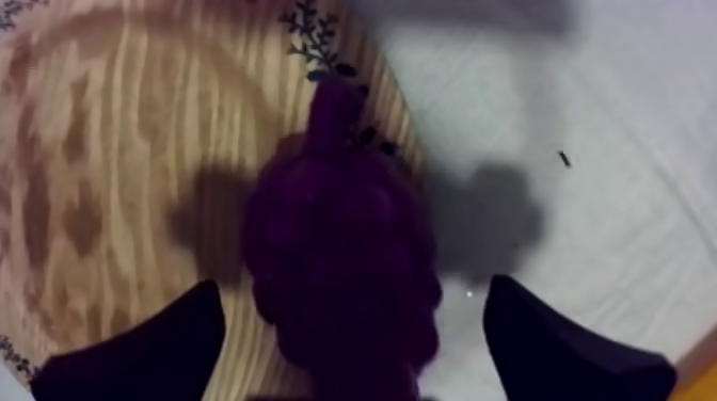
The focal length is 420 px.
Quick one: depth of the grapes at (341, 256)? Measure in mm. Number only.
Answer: 110
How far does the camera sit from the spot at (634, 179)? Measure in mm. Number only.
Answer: 163
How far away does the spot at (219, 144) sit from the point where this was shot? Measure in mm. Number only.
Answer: 158
